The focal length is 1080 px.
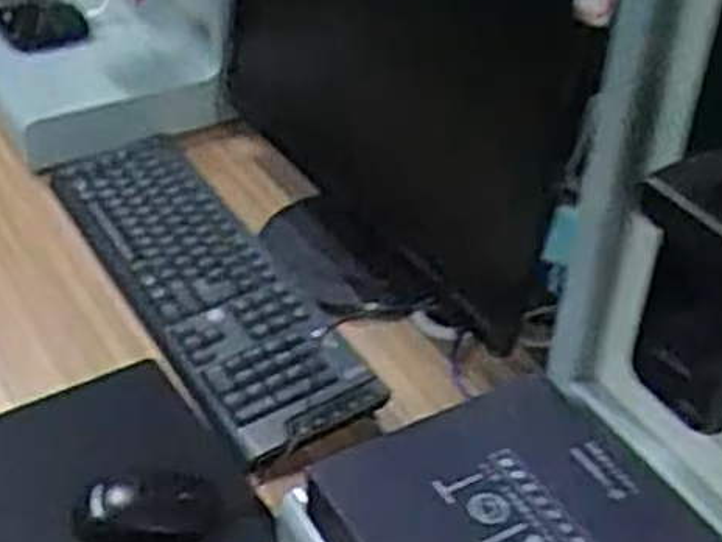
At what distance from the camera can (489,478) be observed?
28.57 inches

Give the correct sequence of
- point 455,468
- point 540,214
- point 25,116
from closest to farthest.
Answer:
point 455,468 → point 540,214 → point 25,116

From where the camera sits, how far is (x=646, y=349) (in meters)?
0.75

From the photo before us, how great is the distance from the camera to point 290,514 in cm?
77.2

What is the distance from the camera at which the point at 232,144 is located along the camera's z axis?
1255 millimetres

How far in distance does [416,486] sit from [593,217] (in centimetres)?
24.9

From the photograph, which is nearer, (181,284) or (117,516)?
(117,516)

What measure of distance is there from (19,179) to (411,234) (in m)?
0.45

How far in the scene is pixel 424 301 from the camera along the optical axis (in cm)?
100.4

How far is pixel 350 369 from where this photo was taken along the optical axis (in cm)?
92.3

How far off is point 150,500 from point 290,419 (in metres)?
0.14

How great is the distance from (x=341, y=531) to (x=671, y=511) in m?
0.21

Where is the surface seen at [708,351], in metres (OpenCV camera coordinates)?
(0.231, 0.053, 0.718)

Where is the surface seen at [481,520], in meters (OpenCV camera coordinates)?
(0.078, 0.162, 0.700)

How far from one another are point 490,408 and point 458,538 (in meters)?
0.12

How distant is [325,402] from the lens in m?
0.90

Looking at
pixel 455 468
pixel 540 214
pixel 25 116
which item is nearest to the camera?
pixel 455 468

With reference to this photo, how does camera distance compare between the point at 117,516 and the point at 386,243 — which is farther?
the point at 386,243

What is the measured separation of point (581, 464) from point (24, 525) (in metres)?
0.42

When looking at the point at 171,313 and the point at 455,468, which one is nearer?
the point at 455,468

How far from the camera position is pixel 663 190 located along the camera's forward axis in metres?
0.63

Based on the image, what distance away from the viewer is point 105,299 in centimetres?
98.0

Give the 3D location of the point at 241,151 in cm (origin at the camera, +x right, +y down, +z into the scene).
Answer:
(-13.8, -13.8, 125.0)
